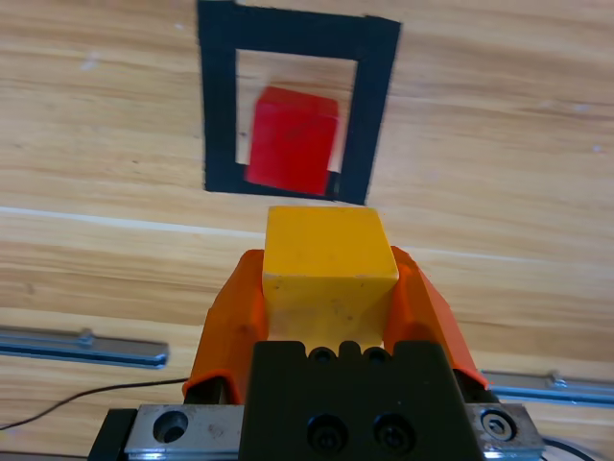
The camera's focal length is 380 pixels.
Relative to the camera, the red cube @ 291,140 sits at a depth of 17.7 cm.
Looking through the camera, the black tape rectangle @ 220,105 is about 21.0 cm away.
Straight-line distance, the red cube @ 291,140 to the yellow cube @ 328,264: 8.3 cm.
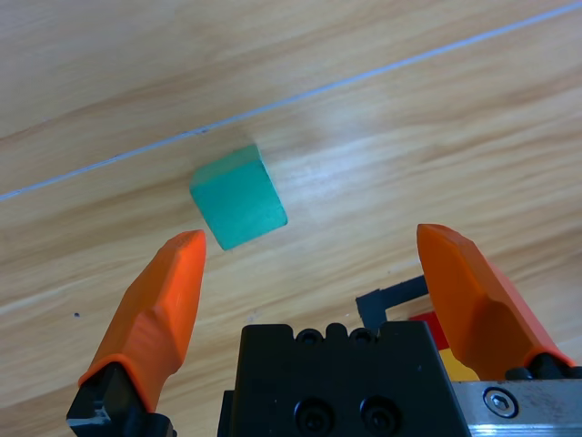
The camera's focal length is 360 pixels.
Relative to the camera, the green cube @ 239,197 sits at a depth of 18.7 cm.
Looking through the camera, the surface at 358,219 is about 24.9 cm away.
Straight-line distance, the green cube @ 239,197 to the surface at 267,244: 6.6 cm.
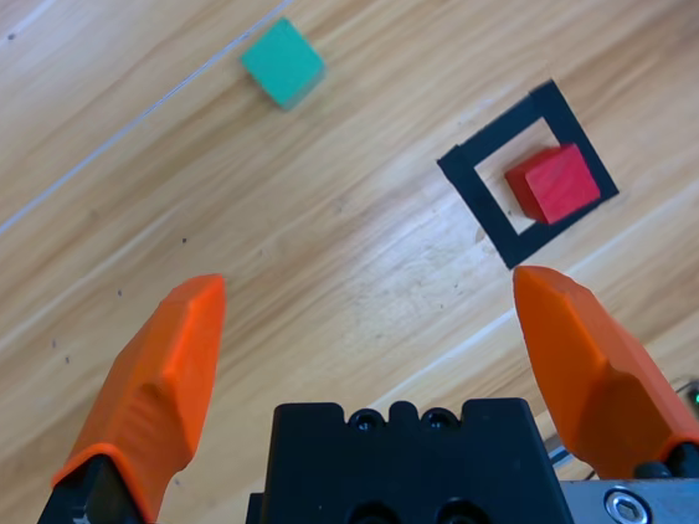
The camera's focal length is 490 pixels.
Relative to the camera, the green cube @ 282,62 sits at a depth of 31.2 cm.
Looking through the camera, the surface at 261,122 is about 35.7 cm away.
Straight-line distance, the surface at 672,65 to the surface at 307,131: 27.3 cm.
